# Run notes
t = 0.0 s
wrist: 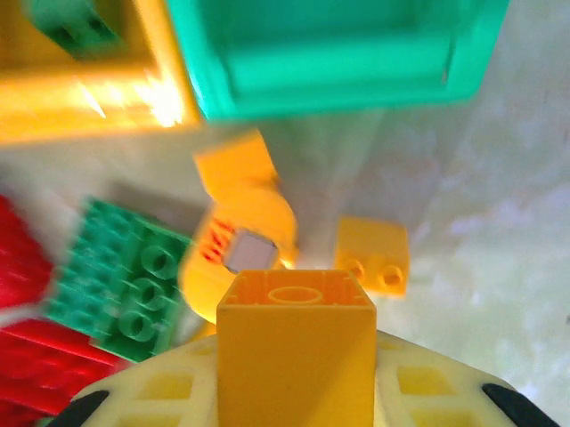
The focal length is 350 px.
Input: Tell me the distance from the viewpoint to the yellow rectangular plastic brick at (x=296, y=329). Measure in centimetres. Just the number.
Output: 6.8
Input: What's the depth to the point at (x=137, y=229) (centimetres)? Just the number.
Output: 16.5
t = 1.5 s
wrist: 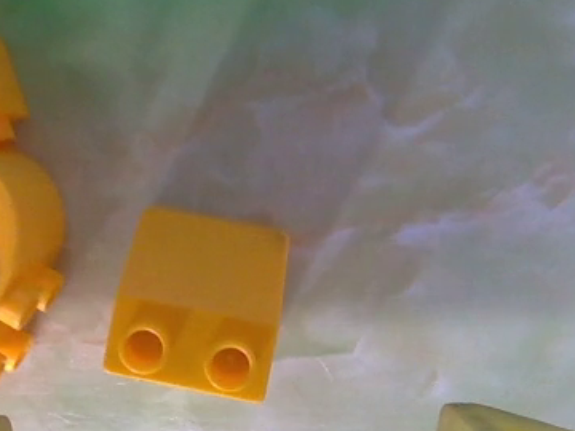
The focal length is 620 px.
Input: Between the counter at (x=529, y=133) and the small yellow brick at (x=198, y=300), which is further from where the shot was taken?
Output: counter
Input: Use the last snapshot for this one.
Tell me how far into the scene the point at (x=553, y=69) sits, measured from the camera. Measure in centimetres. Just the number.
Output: 14.7
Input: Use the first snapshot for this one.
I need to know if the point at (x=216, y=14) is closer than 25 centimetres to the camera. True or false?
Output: True
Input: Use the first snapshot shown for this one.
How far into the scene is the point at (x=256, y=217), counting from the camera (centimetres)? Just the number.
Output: 15.1
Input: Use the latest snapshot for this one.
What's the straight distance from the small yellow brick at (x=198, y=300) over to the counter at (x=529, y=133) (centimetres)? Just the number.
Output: 8.4
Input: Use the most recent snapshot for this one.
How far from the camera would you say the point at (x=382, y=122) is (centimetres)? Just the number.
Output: 14.5
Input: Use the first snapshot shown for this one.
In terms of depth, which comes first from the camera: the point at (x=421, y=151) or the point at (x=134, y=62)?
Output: point at (x=134, y=62)
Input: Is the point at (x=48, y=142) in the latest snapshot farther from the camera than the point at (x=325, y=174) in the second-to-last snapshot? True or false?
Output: False
